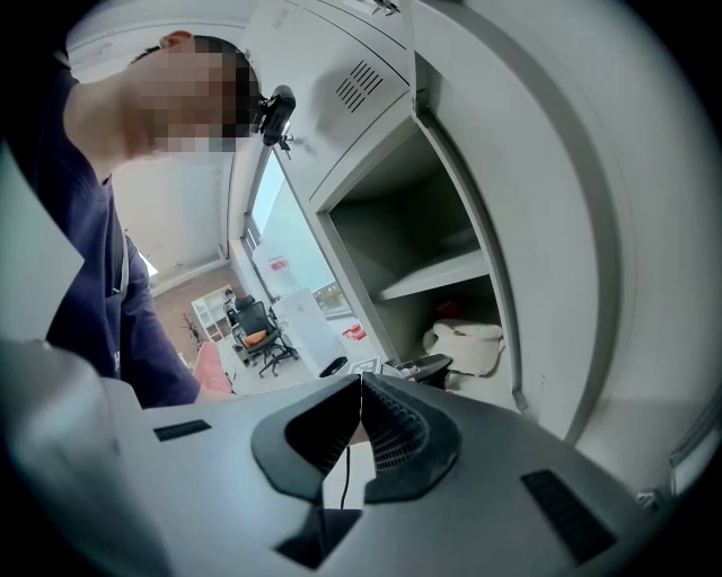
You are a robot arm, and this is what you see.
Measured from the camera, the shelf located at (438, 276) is 0.273 m away.
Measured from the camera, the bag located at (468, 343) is 0.317 m away.
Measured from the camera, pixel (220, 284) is 3.370 m away.
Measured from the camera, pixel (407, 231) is 0.583 m away.
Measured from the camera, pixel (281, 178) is 1.584 m away.
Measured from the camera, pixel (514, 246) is 0.130 m away.
